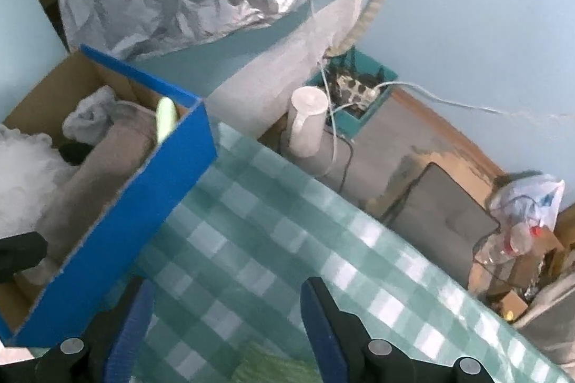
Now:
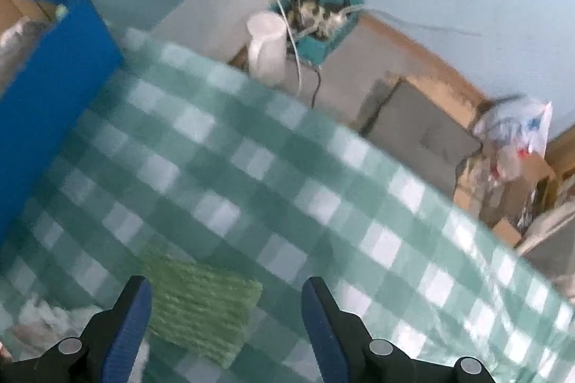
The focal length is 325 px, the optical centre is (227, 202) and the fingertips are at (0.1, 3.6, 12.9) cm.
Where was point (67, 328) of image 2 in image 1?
out of view
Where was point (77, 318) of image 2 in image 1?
out of view
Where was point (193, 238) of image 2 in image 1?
[287, 336]
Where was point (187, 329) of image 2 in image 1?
out of view
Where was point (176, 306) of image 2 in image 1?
out of view
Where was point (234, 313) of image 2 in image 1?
out of view
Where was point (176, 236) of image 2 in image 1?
[273, 335]
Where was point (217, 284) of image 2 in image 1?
[309, 376]
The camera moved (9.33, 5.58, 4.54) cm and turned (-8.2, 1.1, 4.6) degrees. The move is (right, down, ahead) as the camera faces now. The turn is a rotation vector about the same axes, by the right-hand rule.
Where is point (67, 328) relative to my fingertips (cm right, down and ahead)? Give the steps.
Same point in image 1: out of view, so can't triangulate
Depth ≈ 23.7 cm
Right of the camera ≈ -13.6 cm
Down from the camera ≈ 10.8 cm
Offset = (right, down, depth) - fingertips = (-13.6, 10.8, 23.7) - (0.1, 3.6, 12.9) = (-13.7, 7.2, 10.8) cm
Between the fingers? no
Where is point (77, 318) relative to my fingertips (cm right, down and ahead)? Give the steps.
Same point in image 1: out of view, so can't triangulate
Depth ≈ 25.3 cm
Right of the camera ≈ -13.4 cm
Down from the camera ≈ 10.3 cm
Offset = (right, down, depth) - fingertips = (-13.4, 10.3, 25.3) - (0.1, 3.6, 12.9) = (-13.5, 6.7, 12.4) cm
Between the fingers? no
